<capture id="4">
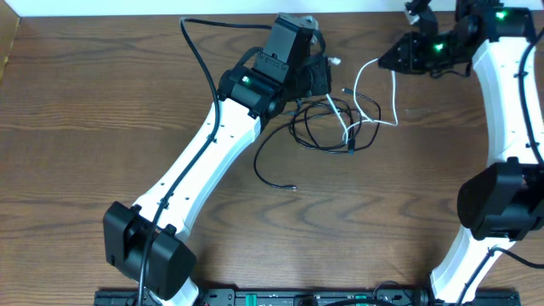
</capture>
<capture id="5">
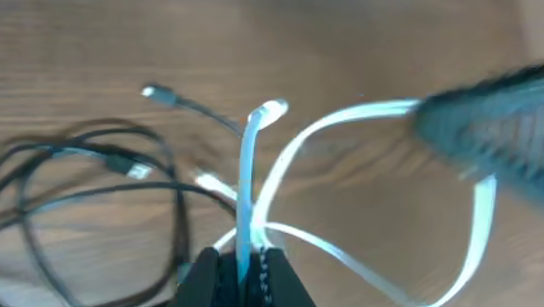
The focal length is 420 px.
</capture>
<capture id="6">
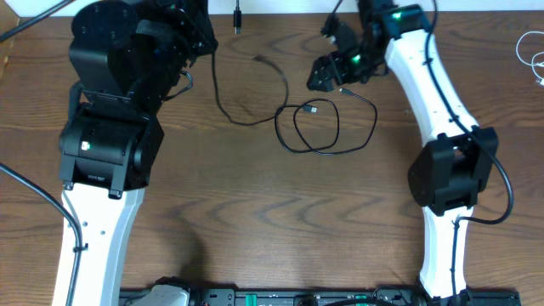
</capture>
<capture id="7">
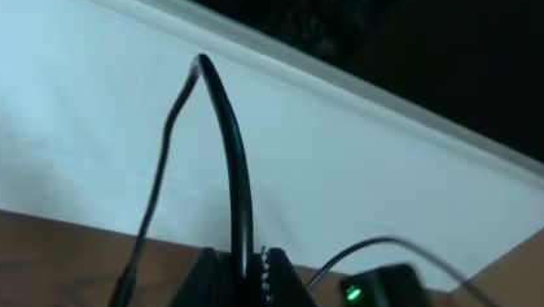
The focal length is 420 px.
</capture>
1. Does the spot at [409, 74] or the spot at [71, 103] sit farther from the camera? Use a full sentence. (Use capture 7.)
As for the spot at [409, 74] and the spot at [71, 103], the farther away is the spot at [409, 74].
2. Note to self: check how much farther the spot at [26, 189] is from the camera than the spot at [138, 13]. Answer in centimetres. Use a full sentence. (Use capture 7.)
Subtracting the depth of the spot at [138, 13] from that of the spot at [26, 189] gives 12.8 cm.
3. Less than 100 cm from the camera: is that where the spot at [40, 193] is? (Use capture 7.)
Yes.
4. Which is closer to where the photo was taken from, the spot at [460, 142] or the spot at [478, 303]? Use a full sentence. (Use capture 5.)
Of the spot at [460, 142] and the spot at [478, 303], the camera is closer to the spot at [460, 142].
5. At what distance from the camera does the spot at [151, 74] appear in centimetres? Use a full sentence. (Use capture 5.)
The camera is separated from the spot at [151, 74] by 34.8 cm.
